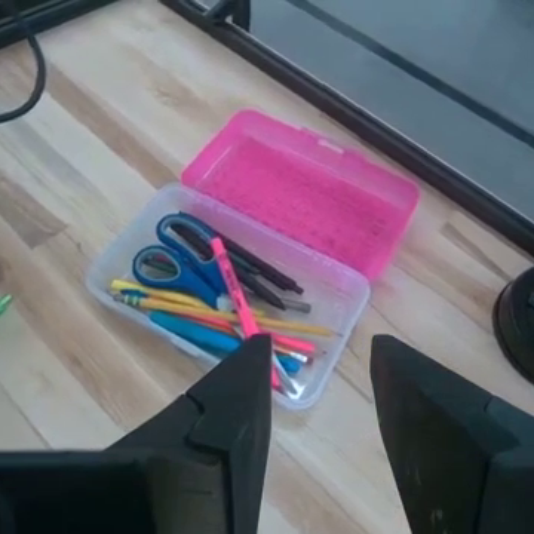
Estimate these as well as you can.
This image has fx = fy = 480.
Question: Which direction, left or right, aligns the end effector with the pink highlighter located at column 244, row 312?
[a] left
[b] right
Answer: [a]

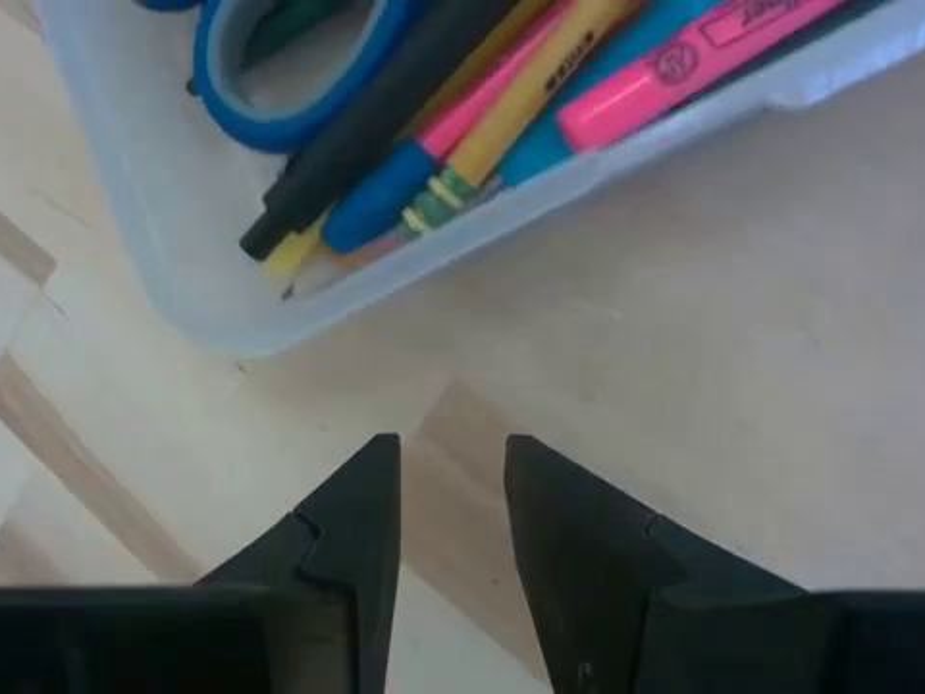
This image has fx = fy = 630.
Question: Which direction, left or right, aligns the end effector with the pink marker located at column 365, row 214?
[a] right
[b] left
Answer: [b]

